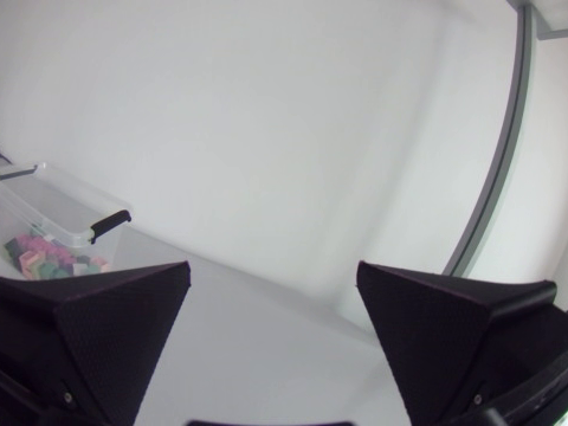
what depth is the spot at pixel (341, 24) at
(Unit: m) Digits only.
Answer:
0.608
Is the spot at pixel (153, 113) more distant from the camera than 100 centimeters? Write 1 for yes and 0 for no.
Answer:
0
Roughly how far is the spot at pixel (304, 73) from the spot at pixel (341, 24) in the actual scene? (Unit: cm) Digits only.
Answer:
19.6
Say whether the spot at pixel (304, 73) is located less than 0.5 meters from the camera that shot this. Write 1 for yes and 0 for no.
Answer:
0
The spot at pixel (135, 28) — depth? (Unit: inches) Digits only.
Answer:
21.8
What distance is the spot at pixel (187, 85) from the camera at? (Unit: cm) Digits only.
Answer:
62.7
